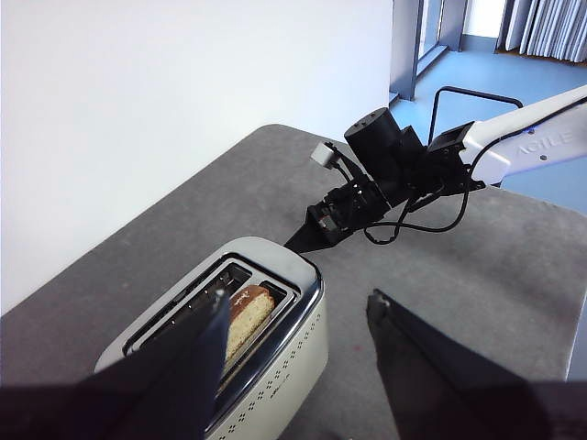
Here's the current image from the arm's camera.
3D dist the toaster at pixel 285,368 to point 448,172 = 293 millimetres.
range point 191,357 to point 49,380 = 655 millimetres.
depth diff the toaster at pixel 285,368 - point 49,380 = -166 millimetres.
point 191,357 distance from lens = 92 millimetres.
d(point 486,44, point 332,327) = 3334 millimetres.
